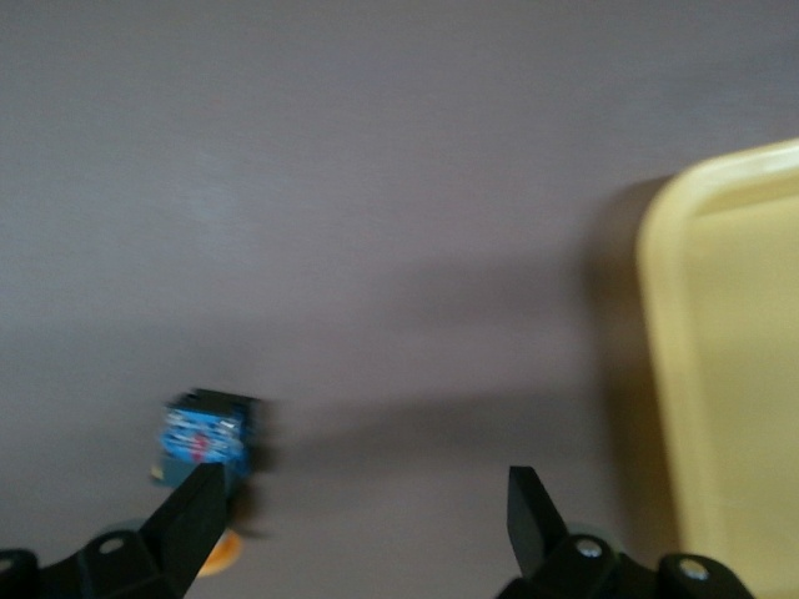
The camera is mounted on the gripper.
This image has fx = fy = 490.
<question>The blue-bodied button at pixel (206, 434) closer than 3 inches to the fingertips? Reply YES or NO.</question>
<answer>NO</answer>
